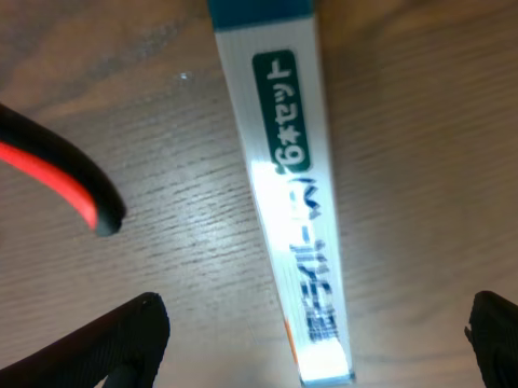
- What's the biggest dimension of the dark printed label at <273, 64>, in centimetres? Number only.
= 2.7
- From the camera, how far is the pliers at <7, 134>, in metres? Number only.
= 0.143
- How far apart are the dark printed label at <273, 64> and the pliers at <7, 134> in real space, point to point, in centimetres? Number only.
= 13.8
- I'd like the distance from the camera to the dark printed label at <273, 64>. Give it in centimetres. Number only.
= 7.2
